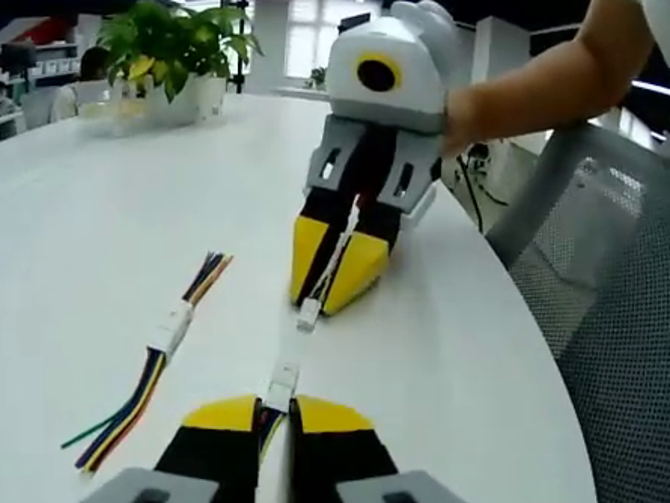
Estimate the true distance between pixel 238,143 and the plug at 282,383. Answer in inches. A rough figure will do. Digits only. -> 19
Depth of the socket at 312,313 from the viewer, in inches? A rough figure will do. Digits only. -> 7
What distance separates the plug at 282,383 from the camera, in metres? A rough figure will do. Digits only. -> 0.13
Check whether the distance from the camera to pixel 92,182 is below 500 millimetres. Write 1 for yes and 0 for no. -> 1
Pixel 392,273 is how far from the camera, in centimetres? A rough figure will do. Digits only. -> 24
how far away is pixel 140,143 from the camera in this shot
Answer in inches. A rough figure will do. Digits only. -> 18
